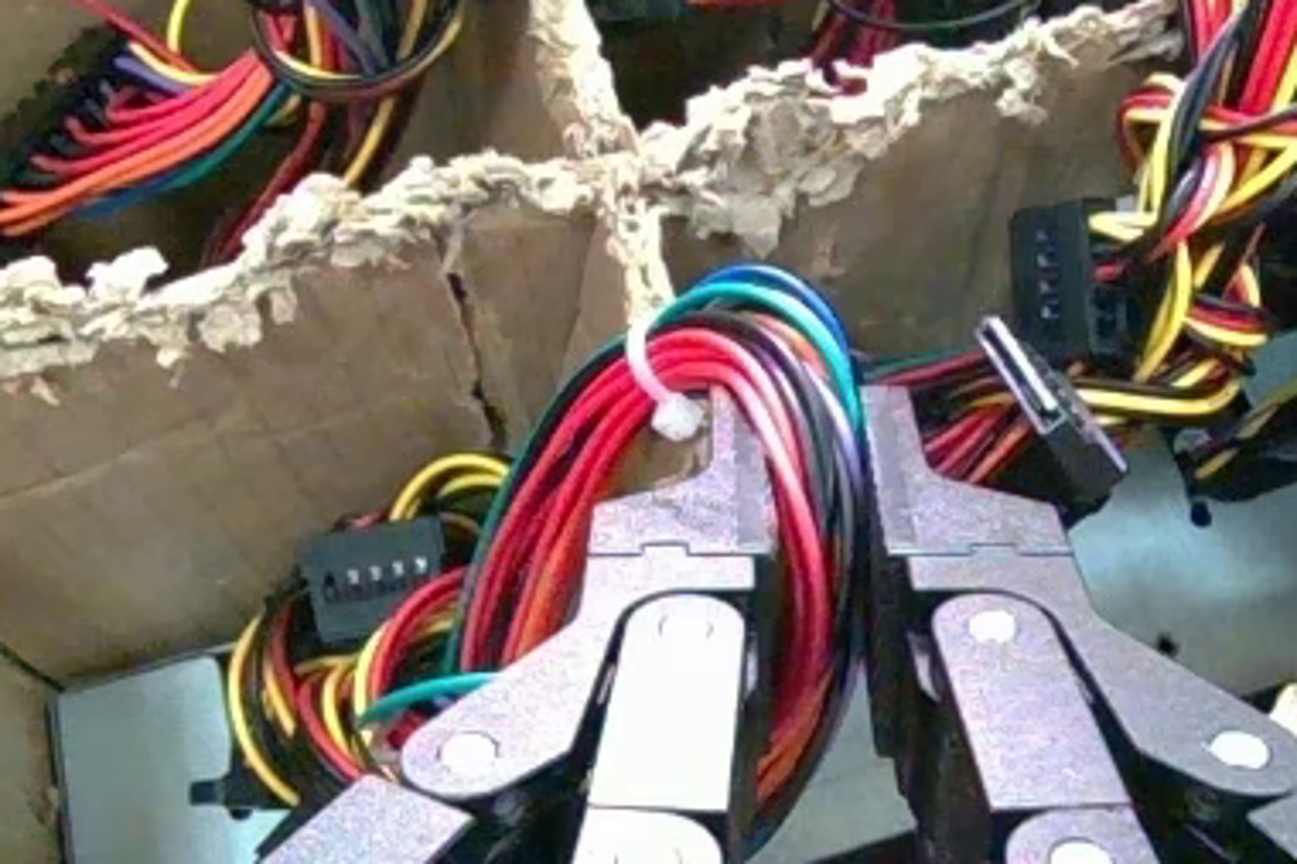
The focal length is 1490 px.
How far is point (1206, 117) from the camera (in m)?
0.17
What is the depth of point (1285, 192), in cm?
17.1
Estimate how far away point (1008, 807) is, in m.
0.09
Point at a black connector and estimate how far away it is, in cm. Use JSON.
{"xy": [1080, 449], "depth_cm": 17.5}
